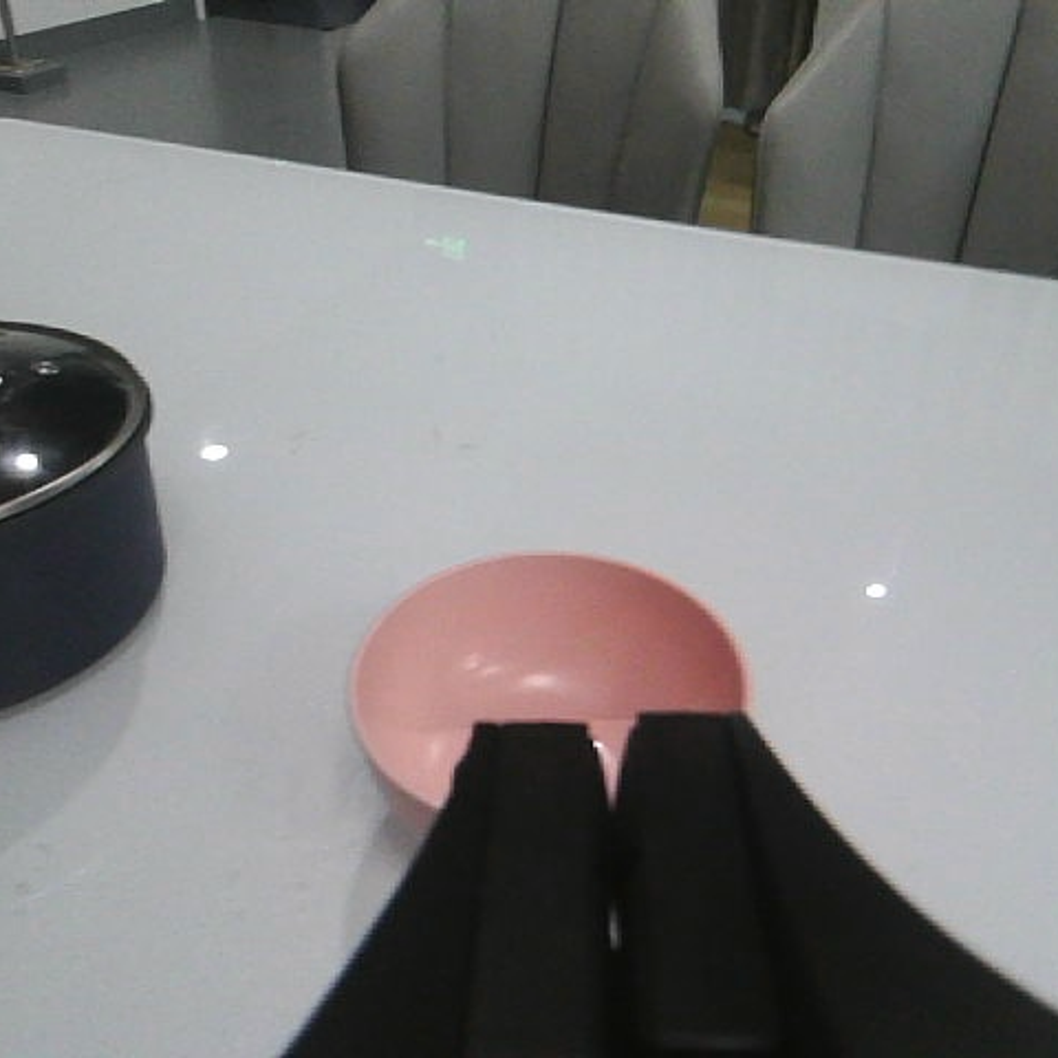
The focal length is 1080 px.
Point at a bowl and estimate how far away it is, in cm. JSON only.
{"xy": [589, 640], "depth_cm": 41.1}
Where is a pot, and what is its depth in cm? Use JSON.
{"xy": [27, 560], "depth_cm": 37.8}
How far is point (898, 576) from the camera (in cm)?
51.5
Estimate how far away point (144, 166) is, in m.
0.957
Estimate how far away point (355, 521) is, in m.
0.528
